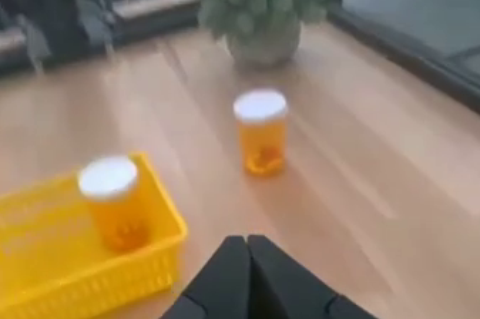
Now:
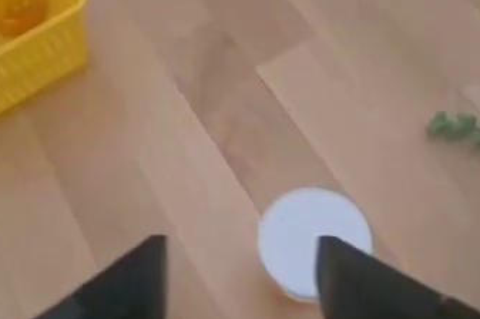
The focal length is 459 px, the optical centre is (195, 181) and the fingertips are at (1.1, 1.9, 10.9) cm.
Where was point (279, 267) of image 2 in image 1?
out of view
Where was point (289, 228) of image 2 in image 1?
out of view
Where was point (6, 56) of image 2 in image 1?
[113, 269]
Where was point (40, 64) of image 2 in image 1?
[137, 280]
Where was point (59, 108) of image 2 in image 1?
out of view
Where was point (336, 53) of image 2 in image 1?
[410, 307]
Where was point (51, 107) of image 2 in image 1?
[136, 318]
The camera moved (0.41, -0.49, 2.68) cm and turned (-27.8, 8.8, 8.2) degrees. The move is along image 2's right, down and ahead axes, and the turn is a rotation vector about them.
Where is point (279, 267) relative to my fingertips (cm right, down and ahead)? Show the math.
Same point in image 1: out of view, so can't triangulate
Depth ≈ 16.5 cm
Right of the camera = (x - centre x) × depth / focal length = (279 - 195) × 16.5 / 459 = 3.0 cm
Down from the camera = (y - centre y) × depth / focal length = (267 - 181) × 16.5 / 459 = 3.1 cm
Offset = (right, down, depth) - fingertips = (3.0, 3.1, 16.5) - (1.1, 1.9, 10.9) = (1.9, 1.2, 5.6) cm
Between the fingers? no
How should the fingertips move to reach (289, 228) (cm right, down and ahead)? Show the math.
Same point in image 1: out of view, so can't triangulate
Depth ≈ 17.0 cm
Right of the camera = (x - centre x) × depth / focal length = (289 - 195) × 17.0 / 459 = 3.5 cm
Down from the camera = (y - centre y) × depth / focal length = (228 - 181) × 17.0 / 459 = 1.7 cm
Offset = (right, down, depth) - fingertips = (3.5, 1.7, 17.0) - (1.1, 1.9, 10.9) = (2.4, -0.2, 6.1) cm
Between the fingers? no
